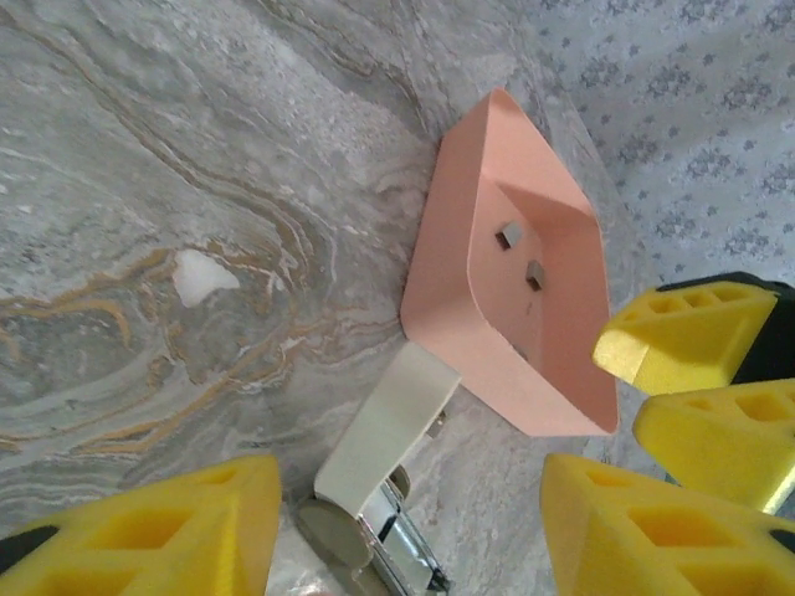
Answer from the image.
- the salmon-pink tray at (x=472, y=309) observed depth (millimeters): 185
- the beige stapler along-axis offset from the jaw tips (millimeters): 19
- sideways alignment to the salmon-pink tray (millimeters): right 24
- the staples lateral offset from the jaws (millimeters): right 65
